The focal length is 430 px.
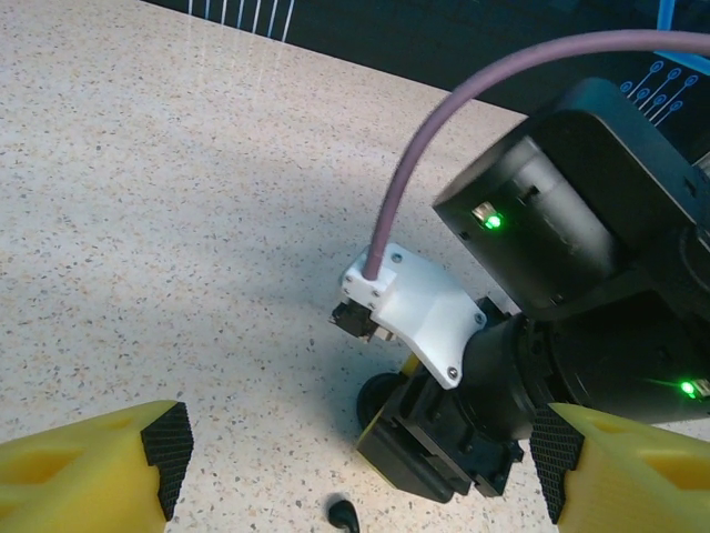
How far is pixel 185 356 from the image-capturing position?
278mm

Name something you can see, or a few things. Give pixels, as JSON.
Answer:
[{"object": "case", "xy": [381, 398]}]

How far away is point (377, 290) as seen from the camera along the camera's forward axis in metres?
0.199

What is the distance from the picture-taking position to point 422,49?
0.567 meters

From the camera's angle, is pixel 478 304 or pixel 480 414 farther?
pixel 478 304

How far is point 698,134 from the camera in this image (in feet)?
2.408

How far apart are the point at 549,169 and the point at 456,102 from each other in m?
0.045

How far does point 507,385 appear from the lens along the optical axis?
0.187m

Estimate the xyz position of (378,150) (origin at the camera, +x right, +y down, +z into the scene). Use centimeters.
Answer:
(2.6, -12.7, 47.7)

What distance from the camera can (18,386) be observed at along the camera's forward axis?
237 mm

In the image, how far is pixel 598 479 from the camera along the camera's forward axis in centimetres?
7.2

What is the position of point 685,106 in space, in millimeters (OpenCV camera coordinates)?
(527, -255, 682)

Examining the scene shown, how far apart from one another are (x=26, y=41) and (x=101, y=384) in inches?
13.25

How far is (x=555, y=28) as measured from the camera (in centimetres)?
56.1

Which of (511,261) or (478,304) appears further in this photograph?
(478,304)

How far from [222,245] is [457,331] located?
20.1 centimetres

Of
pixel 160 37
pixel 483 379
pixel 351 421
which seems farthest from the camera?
pixel 160 37

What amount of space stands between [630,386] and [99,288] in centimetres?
29.9
